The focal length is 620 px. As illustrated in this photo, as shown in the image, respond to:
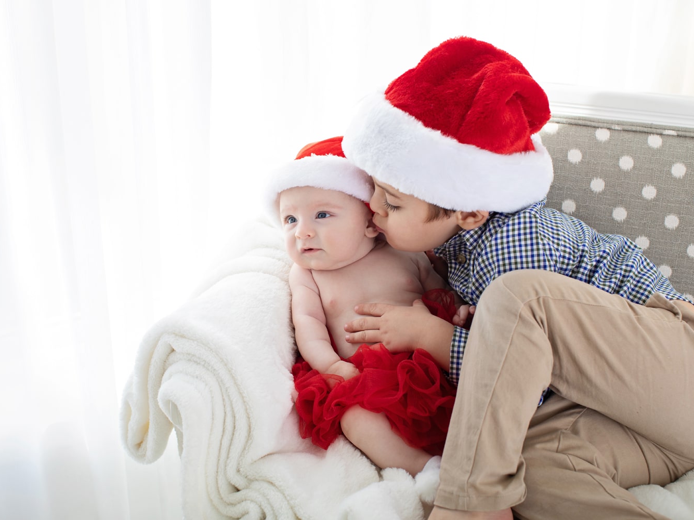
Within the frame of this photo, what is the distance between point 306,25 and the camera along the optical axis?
1424 mm

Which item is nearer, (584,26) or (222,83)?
(222,83)

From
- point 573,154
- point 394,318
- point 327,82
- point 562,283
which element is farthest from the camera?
point 327,82

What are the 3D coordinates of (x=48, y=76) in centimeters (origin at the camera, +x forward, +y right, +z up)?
(106, -52, 32)

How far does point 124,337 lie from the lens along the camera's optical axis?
1294mm

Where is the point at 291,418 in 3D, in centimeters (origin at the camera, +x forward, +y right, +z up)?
(99, -9, -25)

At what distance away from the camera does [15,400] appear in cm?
117

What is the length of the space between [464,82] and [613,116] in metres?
0.47

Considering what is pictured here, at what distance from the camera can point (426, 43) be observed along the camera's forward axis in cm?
159

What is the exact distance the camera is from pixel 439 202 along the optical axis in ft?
3.26

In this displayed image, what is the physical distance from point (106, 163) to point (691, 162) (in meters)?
1.13

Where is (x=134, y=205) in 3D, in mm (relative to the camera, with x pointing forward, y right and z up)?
(1228, -425, 108)

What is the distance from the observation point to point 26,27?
3.40 feet

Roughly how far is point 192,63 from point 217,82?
0.40 ft

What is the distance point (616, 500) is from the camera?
2.60 ft

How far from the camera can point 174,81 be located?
1.24m

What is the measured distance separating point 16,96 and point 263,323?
0.57 m

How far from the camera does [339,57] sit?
60.7 inches

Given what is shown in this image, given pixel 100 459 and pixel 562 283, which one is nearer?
pixel 562 283

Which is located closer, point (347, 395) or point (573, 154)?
point (347, 395)

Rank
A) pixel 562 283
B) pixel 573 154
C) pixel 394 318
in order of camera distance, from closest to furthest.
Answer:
1. pixel 562 283
2. pixel 394 318
3. pixel 573 154

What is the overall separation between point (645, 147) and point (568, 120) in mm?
156

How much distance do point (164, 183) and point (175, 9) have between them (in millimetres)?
347
